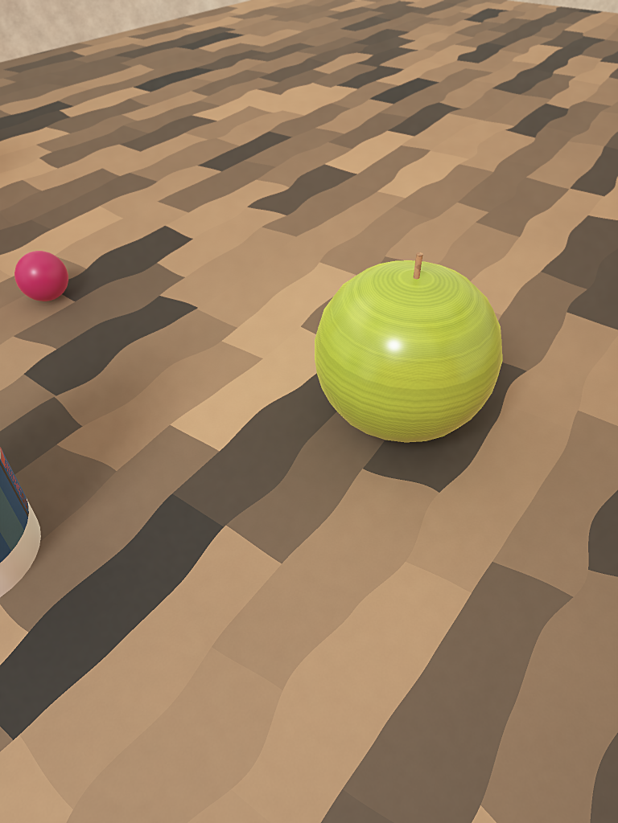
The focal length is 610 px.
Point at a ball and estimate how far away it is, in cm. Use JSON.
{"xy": [41, 276], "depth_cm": 33.8}
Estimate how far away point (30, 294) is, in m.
0.344
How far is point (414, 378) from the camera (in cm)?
22.5
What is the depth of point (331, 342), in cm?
24.1
